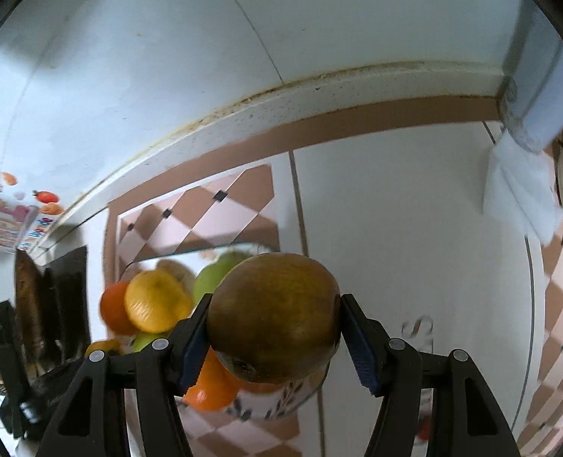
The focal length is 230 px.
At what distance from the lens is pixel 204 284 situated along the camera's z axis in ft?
0.542

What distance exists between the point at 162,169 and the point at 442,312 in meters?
0.356

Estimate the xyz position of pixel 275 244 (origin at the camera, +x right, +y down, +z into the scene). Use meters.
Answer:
(-0.005, 0.015, 0.213)

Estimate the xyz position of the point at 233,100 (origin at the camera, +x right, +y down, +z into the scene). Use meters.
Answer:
(-0.048, -0.131, 0.208)

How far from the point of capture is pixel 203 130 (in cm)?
22.7

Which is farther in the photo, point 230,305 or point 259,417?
point 259,417

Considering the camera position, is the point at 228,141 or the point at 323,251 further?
the point at 228,141

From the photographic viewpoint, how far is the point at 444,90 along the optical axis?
0.576 ft

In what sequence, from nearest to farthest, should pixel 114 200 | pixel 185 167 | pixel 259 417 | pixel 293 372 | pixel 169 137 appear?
pixel 293 372
pixel 259 417
pixel 169 137
pixel 185 167
pixel 114 200

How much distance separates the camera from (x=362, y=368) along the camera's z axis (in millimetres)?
72

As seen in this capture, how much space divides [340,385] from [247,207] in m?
0.192

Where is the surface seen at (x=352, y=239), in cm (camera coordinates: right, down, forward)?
(6.0, 0.9, 19.2)

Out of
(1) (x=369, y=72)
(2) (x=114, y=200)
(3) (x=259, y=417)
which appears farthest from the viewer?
(2) (x=114, y=200)

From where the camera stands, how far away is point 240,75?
0.177m

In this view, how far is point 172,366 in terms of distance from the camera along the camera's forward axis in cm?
6.1

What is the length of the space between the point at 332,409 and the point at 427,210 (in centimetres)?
19.7

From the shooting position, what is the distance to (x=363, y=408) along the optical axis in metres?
0.151

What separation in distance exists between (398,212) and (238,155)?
0.580 feet

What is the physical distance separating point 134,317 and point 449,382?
23.7 centimetres

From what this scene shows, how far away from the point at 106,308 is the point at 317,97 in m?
0.315

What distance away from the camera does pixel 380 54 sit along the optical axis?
156mm

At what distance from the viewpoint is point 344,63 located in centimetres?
17.1

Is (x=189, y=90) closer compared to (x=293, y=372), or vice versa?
(x=293, y=372)
